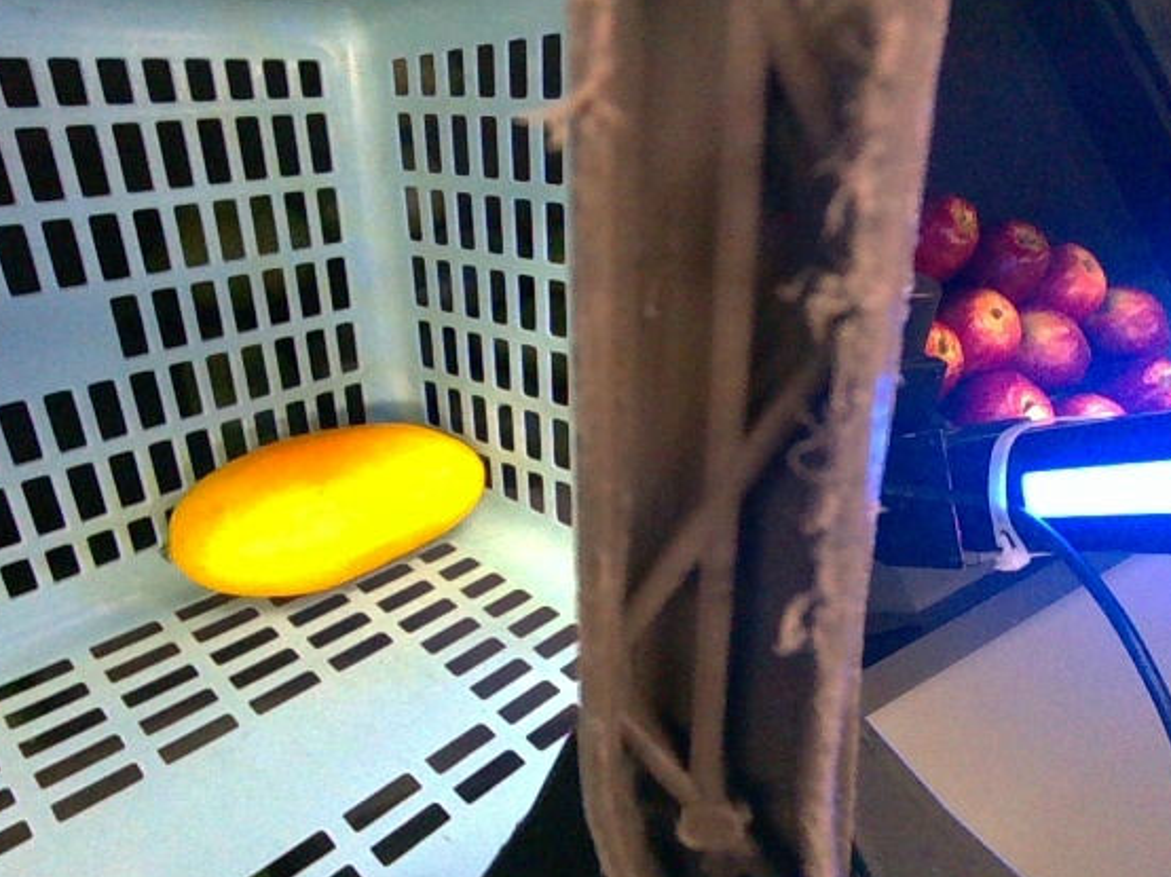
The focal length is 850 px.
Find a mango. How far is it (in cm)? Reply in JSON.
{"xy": [311, 510], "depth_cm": 30.4}
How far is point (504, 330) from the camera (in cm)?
31.5
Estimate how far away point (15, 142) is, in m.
0.246
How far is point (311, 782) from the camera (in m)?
0.250
